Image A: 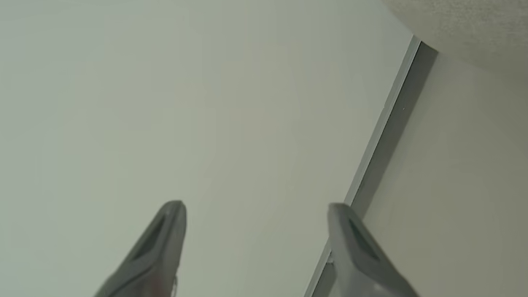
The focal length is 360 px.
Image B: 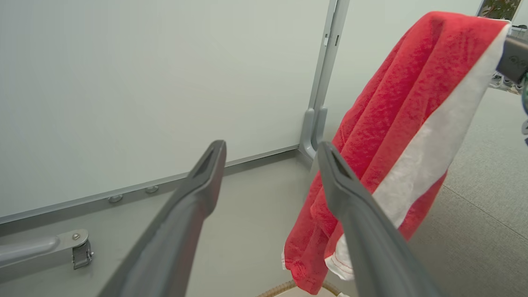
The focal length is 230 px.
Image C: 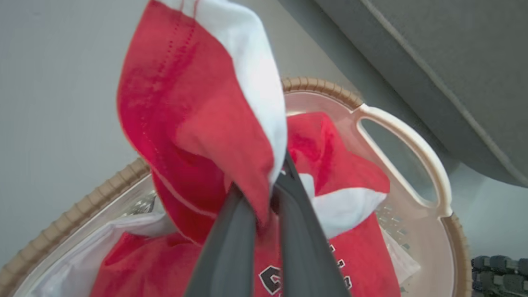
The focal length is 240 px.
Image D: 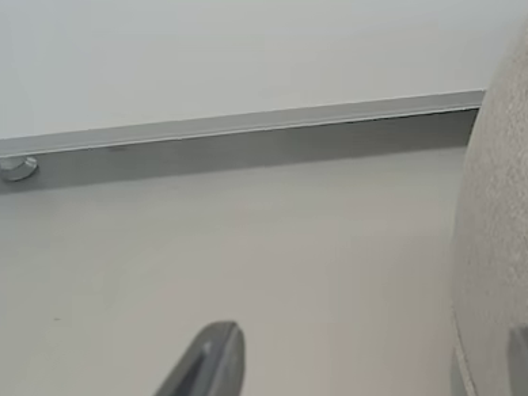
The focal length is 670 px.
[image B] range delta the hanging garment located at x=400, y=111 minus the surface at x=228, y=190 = -59.6cm
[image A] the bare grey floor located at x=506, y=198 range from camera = 52.1cm
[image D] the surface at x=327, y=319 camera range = 55.2cm
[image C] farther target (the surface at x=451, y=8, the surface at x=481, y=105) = the surface at x=481, y=105
